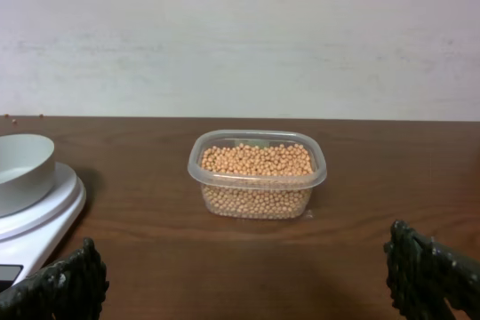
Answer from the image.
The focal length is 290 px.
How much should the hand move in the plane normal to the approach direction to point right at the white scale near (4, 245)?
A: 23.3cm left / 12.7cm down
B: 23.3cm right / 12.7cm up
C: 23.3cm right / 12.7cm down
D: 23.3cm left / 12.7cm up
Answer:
A: 23.3cm left / 12.7cm down
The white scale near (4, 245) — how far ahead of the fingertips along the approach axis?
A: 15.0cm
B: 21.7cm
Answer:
A: 15.0cm
